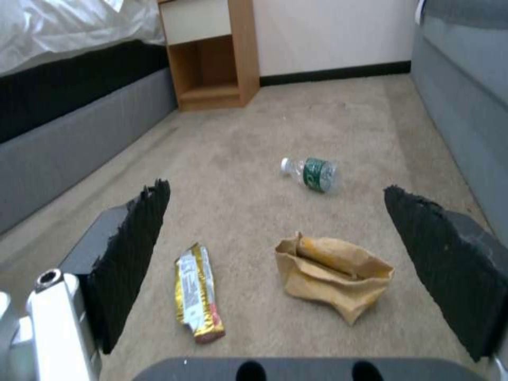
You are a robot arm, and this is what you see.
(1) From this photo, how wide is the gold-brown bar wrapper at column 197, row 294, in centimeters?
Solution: approximately 7.2 cm
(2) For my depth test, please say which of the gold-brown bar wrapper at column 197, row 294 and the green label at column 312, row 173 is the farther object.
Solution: the green label
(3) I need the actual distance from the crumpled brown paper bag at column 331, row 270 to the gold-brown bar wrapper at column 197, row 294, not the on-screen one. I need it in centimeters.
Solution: approximately 24.0 cm
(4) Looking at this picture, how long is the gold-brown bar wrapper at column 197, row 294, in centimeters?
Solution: approximately 16.4 cm
